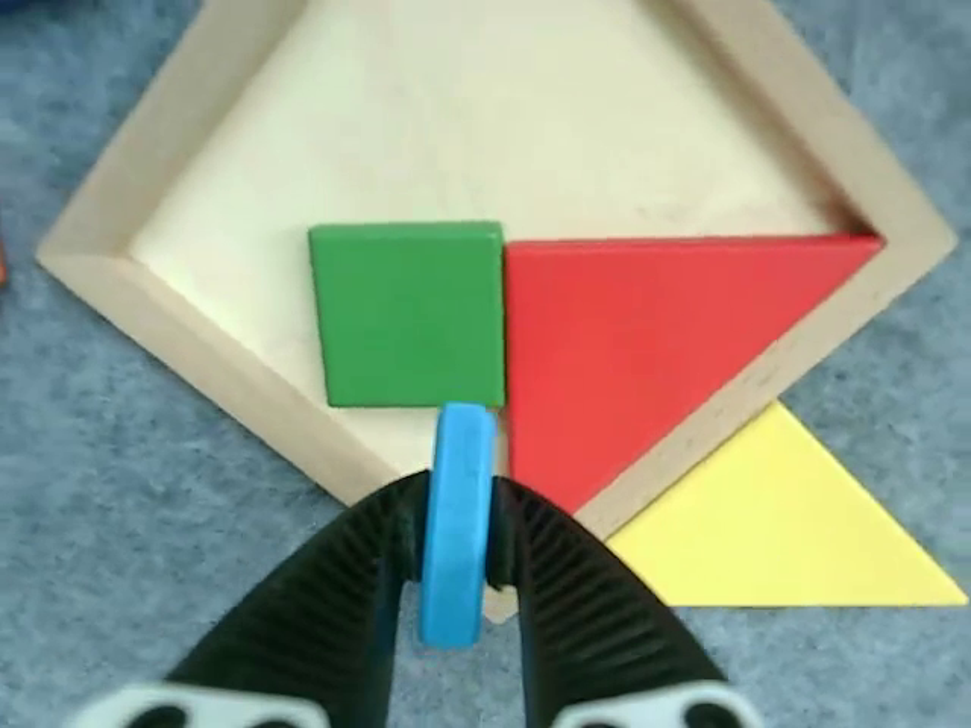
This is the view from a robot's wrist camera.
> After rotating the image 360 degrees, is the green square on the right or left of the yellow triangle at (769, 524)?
left
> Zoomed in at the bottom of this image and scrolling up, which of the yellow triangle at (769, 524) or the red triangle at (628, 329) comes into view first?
the yellow triangle
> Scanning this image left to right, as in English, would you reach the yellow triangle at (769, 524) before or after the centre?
after
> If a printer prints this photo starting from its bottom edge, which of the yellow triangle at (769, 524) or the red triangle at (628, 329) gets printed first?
the yellow triangle
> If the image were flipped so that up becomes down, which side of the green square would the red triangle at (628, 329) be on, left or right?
right
